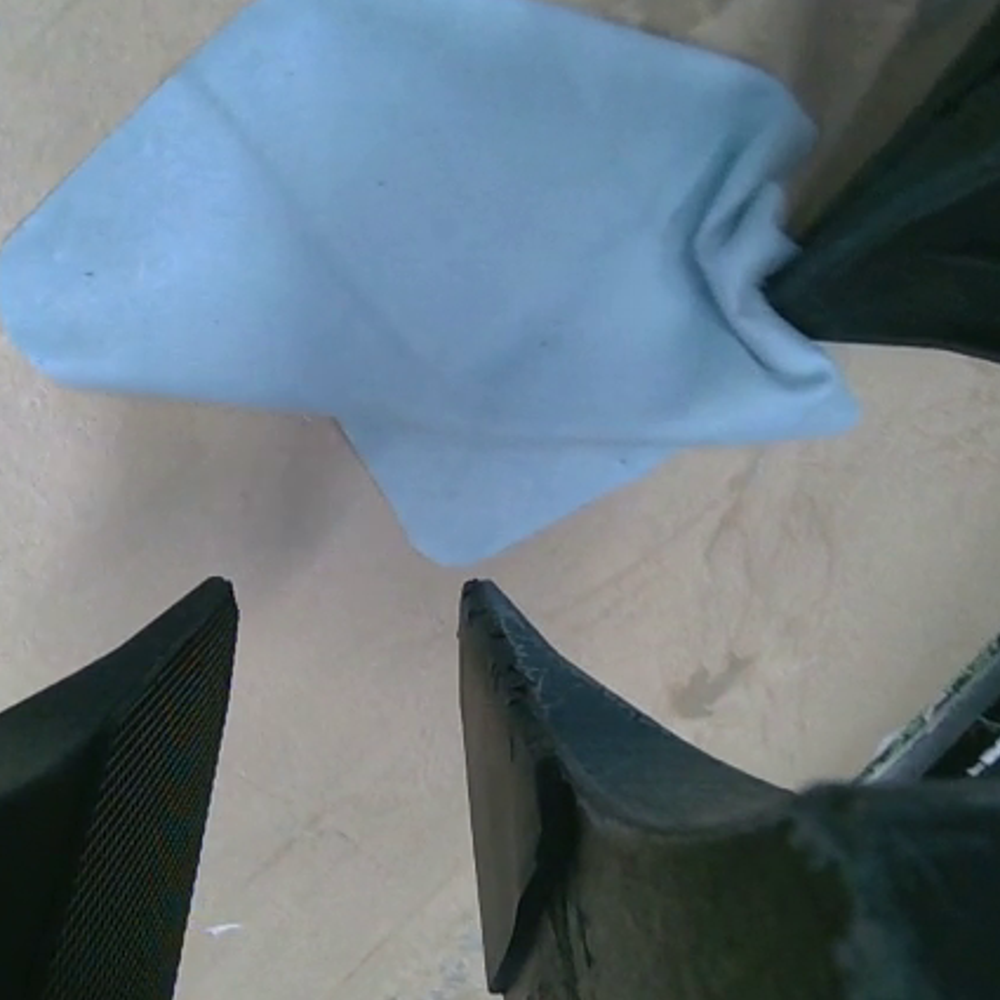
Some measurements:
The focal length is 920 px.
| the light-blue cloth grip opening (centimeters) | 8.5 |
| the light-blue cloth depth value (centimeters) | 15.6 |
